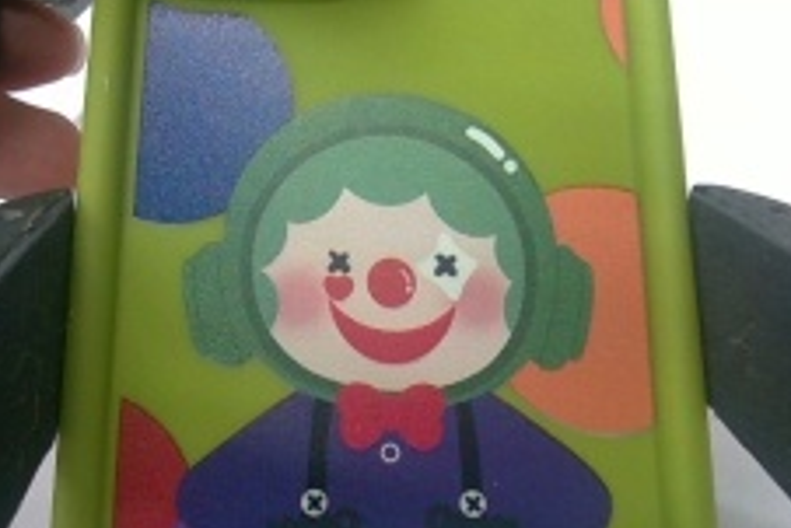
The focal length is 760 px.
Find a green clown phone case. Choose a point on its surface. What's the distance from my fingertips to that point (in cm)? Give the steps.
Where the fingertips would meet: at (384, 292), depth ≈ 11.2 cm
Green clown phone case: at (383, 480), depth ≈ 7.8 cm
Forward = object depth - fingertip depth = 7.8 - 11.2 = -3.4 cm
Right of the fingertips ≈ -0.3 cm
Down from the fingertips ≈ 1.7 cm
Total distance = √(forward² + right² + down²) = √((-3.4)² + (-0.3)² + 1.7²) = 3.8 cm
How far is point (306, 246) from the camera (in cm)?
8.4
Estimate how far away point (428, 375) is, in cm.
8.0
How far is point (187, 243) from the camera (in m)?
0.084
